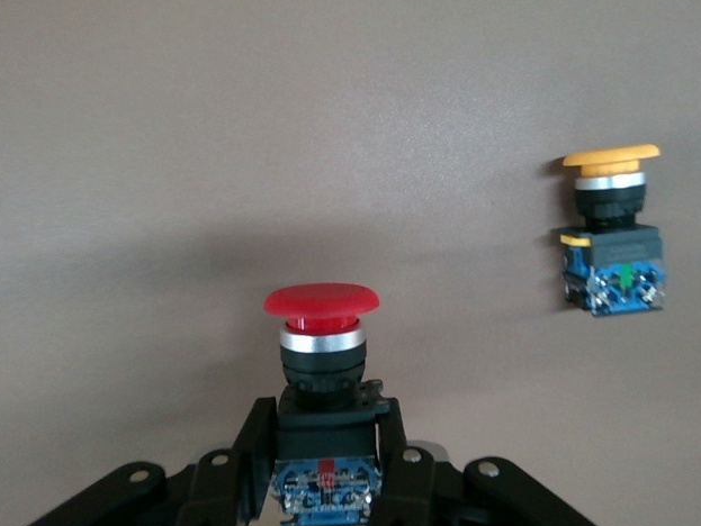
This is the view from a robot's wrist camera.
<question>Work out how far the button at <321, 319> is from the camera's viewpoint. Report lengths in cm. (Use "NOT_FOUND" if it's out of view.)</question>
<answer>approx. 14.1 centimetres</answer>
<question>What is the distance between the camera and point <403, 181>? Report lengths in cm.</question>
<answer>approx. 21.8 centimetres</answer>
